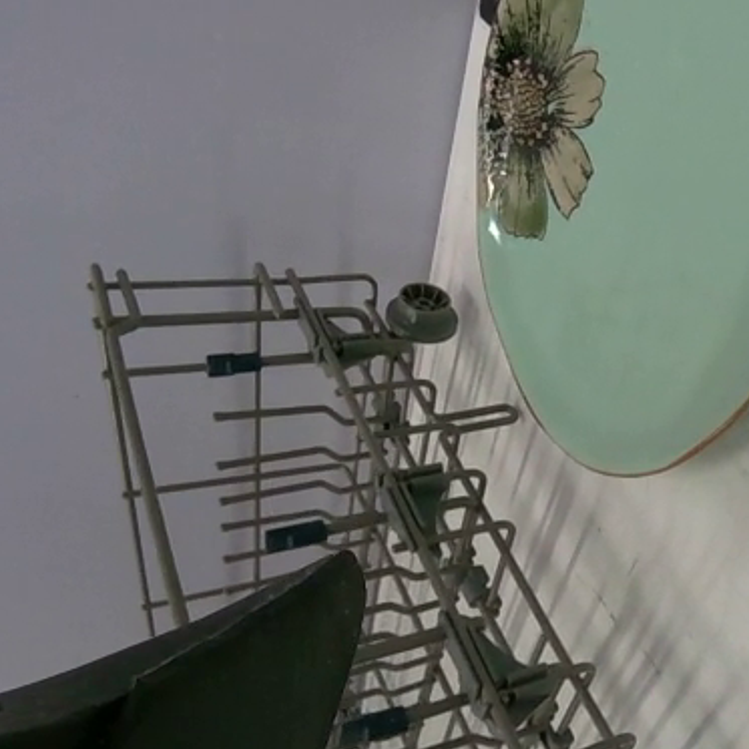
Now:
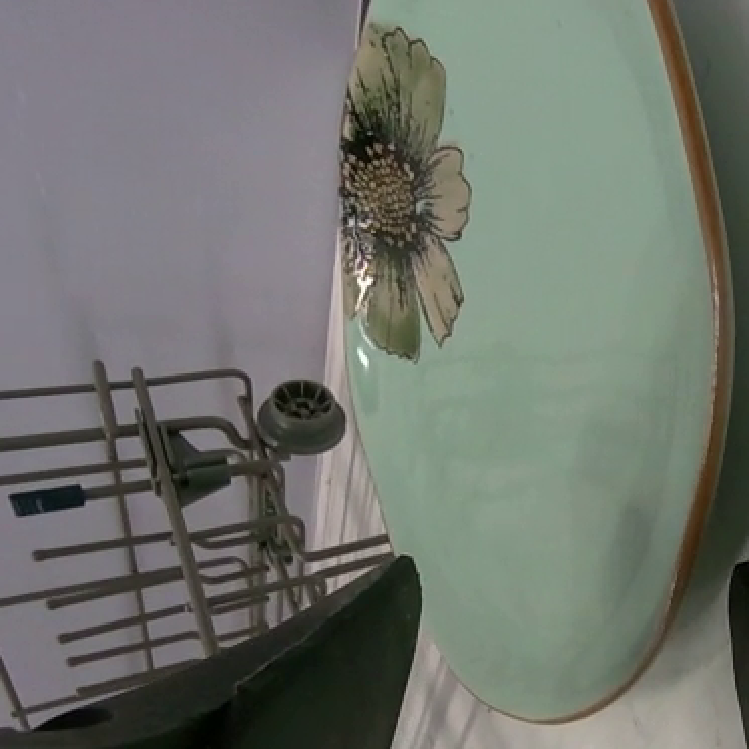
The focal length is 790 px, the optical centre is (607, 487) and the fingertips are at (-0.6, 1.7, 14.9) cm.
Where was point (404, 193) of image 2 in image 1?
[537, 99]
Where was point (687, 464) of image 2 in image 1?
out of view
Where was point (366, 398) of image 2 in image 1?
[495, 275]
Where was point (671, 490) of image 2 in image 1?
out of view
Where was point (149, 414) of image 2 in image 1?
[306, 302]
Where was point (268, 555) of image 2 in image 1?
[391, 432]
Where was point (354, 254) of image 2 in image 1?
[488, 155]
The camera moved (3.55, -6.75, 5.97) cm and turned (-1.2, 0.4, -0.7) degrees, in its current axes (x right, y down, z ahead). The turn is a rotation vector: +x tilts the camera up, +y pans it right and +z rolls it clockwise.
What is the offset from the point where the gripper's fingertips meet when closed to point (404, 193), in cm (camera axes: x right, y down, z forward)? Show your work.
Match in image 1: (537, 99)
Lens distortion: small
Corrected for the turn = (537, 99) rotated by (1.2, -0.4, 0.7) degrees = (536, 77)
Parallax in x = 536 - 404 = 132 px
Pixels from centre = 536 - 607 = -71 px
Depth = (focal length · move right - pixels from centre · move ahead) / parallax = (790 · 3.55 - (-71) · 5.97) / 132 = (2804.5 - (-423.87)) / 132 = 3228.37 / 132 = 24.5 cm
Right of the camera = (x - centre x) · depth / focal length = (404 - 607) · 24.5 / 790 = -6.3 cm
Down from the camera = (y - centre y) · depth / focal length = (193 - 487) · 24.5 / 790 = -9.1 cm
From the fingertips = (right, down, depth) - fingertips = (-6.3, -9.1, 24.5) - (-0.6, 1.7, 14.9) = (-5.7, -10.8, 9.6) cm
Would the fingertips close on that exact spot? no
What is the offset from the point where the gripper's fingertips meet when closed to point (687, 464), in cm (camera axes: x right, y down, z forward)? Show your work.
Match in image 1: out of view, so can't triangulate
Depth by eye ≈ 14.0 cm
Right of the camera = (x - centre x) · depth / focal length = (687 - 607) · 14.0 / 790 = 1.4 cm
Down from the camera = (y - centre y) · depth / focal length = (464 - 487) · 14.0 / 790 = -0.4 cm
From the fingertips = (right, down, depth) - fingertips = (1.4, -0.4, 14.0) - (-0.6, 1.7, 14.9) = (2.0, -2.1, -0.9) cm
Would the fingertips close on that exact spot? no
